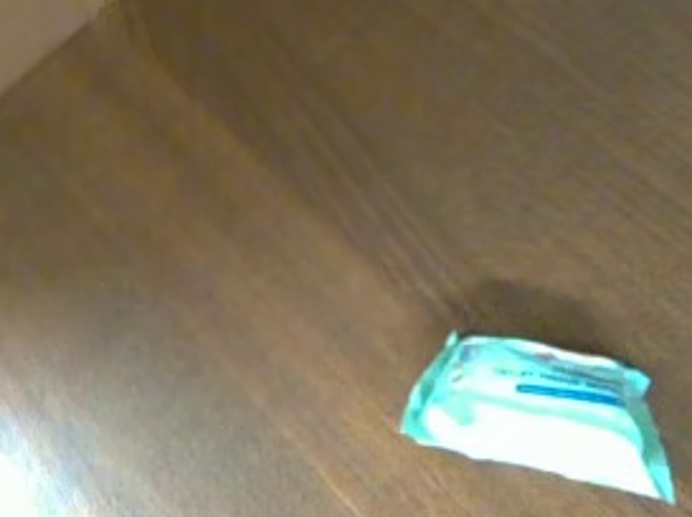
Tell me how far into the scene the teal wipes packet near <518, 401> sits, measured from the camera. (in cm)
39.1
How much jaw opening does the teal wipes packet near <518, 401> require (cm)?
5.7
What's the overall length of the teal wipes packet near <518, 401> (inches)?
4.5
